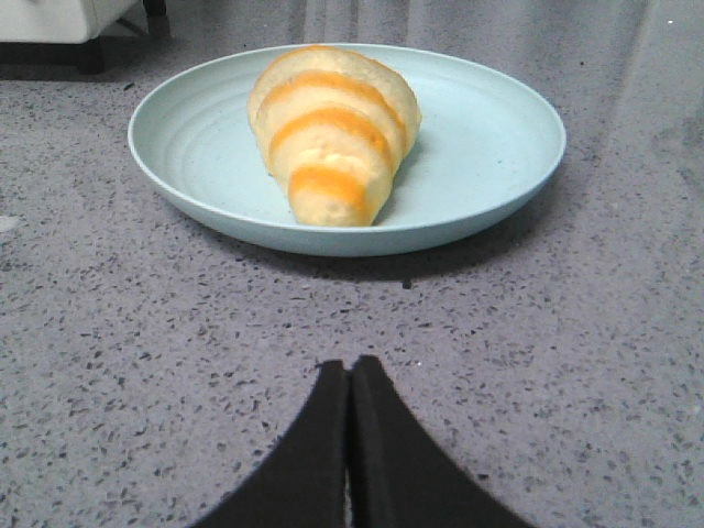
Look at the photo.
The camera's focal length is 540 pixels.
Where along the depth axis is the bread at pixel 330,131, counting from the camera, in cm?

I'd say 22.2 cm.

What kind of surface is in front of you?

It is a grey, speckled surface that looks like a countertop.

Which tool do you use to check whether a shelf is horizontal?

A spirit level

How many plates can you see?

I can see one plate.

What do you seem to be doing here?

I seem to be either picking up a croissant or setting one down.

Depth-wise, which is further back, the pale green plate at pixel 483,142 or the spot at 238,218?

The pale green plate at pixel 483,142, it's more distant.

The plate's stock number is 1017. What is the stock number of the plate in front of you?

1017

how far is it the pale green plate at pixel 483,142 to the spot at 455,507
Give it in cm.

It comes to 24.7 cm.

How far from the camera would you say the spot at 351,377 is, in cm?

About 10.2 cm.

